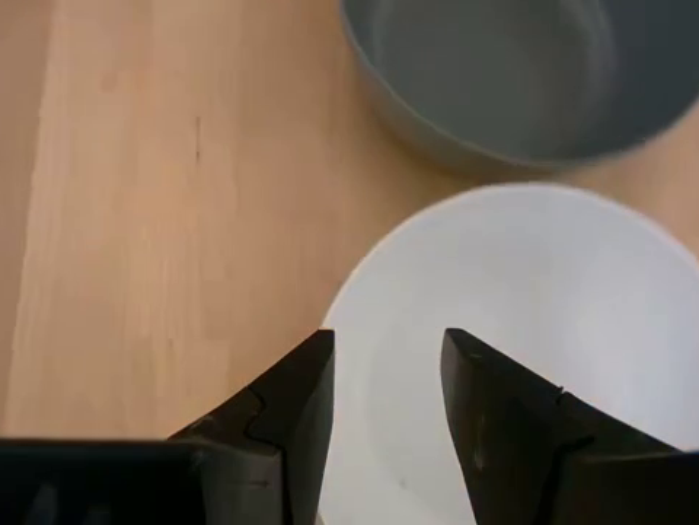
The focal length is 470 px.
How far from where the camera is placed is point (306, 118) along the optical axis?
22.8 cm

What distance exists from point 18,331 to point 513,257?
0.218 m

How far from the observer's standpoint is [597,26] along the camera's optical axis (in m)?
0.245

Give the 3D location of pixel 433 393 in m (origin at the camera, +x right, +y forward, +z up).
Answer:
(0.037, 0.206, -0.057)

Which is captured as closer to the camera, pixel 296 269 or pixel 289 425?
pixel 289 425

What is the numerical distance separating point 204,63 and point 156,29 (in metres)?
0.030

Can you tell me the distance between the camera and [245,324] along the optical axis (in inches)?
8.20

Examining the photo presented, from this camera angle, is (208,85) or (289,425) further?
(208,85)

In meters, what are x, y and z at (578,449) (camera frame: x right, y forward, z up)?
(0.027, 0.055, -0.022)

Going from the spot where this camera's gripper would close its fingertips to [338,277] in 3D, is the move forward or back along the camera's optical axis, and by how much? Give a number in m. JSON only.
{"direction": "forward", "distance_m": 0.106}

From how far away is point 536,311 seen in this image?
0.717 feet

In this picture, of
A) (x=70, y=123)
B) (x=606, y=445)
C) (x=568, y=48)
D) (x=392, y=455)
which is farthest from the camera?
(x=568, y=48)

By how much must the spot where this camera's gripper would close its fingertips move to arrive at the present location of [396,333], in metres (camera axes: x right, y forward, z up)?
(0.011, 0.095, -0.010)

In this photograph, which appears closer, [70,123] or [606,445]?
[606,445]

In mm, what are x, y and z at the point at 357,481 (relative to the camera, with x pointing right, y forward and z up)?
(3, 188, -88)

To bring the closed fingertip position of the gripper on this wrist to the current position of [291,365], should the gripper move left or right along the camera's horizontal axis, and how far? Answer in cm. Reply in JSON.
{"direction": "left", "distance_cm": 1.9}

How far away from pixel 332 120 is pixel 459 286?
0.326ft

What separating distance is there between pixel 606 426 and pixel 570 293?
167 millimetres

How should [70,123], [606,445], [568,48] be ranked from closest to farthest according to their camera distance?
1. [606,445]
2. [70,123]
3. [568,48]

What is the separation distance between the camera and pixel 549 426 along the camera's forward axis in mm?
61

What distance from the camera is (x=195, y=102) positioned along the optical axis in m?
0.225

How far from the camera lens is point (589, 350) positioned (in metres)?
0.215

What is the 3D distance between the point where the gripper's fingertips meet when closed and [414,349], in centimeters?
10.2

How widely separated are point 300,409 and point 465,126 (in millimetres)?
193

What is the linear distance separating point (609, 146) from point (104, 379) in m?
0.245

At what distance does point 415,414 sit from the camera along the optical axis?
0.203 metres

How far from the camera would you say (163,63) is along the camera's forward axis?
227mm
